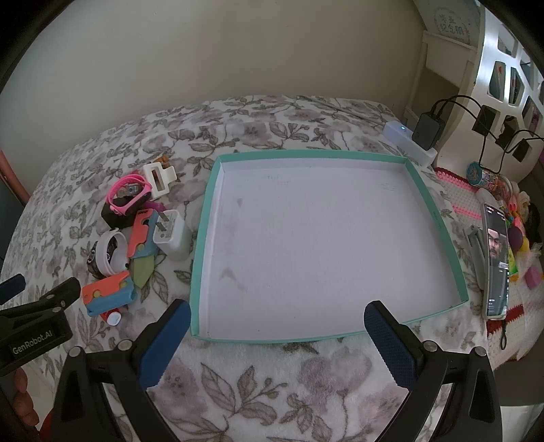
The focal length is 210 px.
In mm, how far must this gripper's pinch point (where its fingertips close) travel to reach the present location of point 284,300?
73

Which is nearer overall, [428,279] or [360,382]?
[360,382]

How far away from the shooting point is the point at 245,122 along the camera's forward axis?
0.366 metres

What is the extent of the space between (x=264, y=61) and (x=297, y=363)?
61.6 cm

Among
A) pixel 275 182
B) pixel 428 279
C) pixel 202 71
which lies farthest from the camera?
pixel 202 71

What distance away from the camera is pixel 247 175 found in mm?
283

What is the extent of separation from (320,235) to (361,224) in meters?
0.055

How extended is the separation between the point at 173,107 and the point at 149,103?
9.0cm

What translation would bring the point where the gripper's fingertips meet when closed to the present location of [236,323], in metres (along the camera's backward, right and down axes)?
(-0.059, -0.039, 0.044)

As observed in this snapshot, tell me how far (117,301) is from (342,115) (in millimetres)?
511

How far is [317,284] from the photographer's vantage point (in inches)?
8.05

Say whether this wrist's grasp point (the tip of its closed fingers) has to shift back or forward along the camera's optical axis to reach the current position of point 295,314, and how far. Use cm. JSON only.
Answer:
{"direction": "forward", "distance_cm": 6.2}

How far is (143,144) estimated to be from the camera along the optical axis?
362 mm

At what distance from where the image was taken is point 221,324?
7.39 inches

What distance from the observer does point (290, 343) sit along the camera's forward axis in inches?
7.00

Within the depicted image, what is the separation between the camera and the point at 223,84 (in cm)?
44.1

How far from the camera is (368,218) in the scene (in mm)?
242

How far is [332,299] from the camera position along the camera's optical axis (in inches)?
7.72

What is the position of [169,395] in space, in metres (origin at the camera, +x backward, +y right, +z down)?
(-0.147, -0.107, 0.156)

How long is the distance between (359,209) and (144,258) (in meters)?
0.271

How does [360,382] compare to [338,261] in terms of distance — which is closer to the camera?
[360,382]

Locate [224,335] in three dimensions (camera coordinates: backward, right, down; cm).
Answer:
(-18.3, -4.9, 9.2)

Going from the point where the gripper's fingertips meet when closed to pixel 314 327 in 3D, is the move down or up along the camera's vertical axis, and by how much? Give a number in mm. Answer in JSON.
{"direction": "down", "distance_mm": 47}

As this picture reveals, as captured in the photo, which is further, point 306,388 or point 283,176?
point 283,176

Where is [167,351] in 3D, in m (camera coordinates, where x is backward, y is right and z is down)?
(-0.074, -0.048, 0.049)

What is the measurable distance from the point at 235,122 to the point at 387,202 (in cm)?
31.5

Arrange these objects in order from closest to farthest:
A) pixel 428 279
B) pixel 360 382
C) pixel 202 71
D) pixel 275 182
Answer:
pixel 360 382, pixel 428 279, pixel 275 182, pixel 202 71
